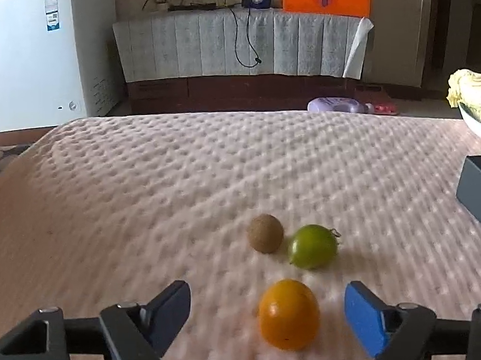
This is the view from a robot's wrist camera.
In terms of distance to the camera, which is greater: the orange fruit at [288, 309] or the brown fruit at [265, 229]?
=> the brown fruit
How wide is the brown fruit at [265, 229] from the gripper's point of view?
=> 24 millimetres, roughly.
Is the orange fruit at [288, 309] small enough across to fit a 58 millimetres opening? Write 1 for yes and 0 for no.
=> 1
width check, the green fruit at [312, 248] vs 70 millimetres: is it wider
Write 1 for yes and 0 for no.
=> 0
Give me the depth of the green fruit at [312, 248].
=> I'd say 217 millimetres.
